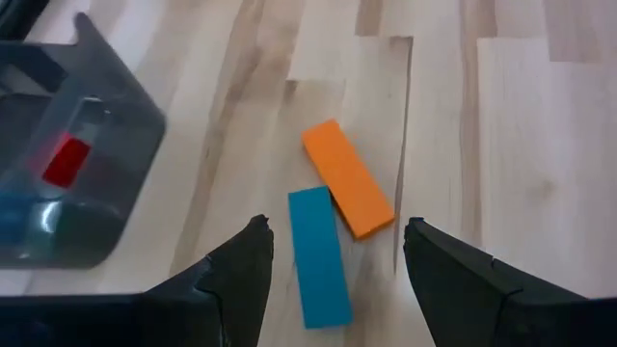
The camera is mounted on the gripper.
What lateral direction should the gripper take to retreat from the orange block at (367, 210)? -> left
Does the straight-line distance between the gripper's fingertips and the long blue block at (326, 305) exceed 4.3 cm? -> yes
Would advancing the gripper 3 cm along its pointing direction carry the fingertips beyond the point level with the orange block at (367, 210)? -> no
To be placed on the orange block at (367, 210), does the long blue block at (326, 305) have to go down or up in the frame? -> up
